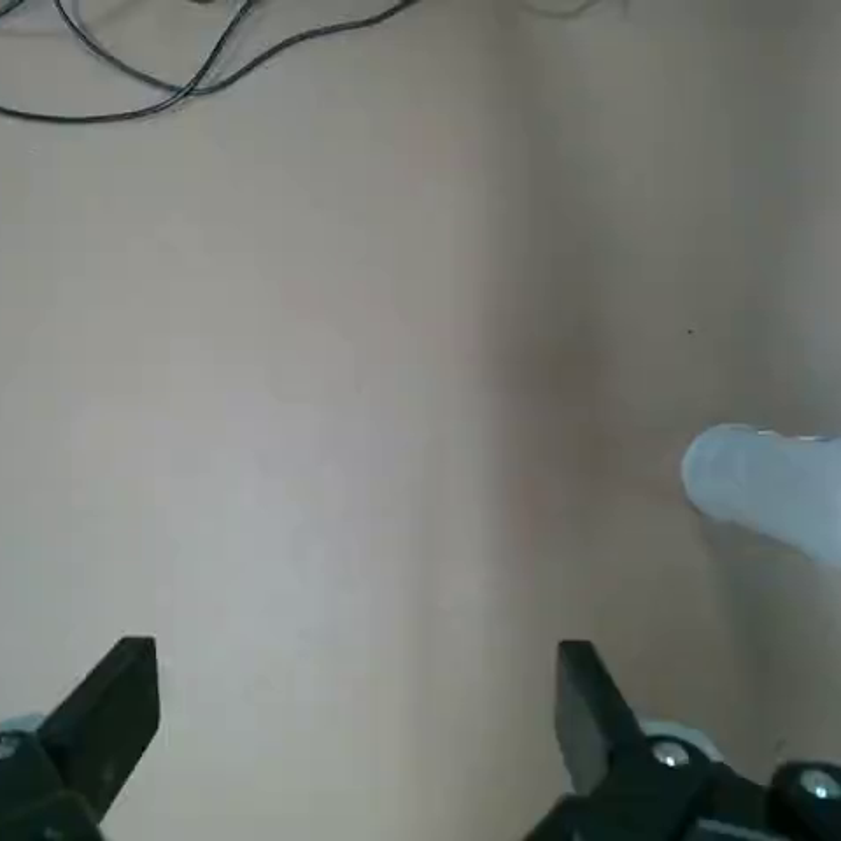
Which way is the drink bottle from the gripper, left or right?
Answer: right
How far should the end effector advance along its axis to be level with the drink bottle? Roughly is fine.
Answer: 28 cm
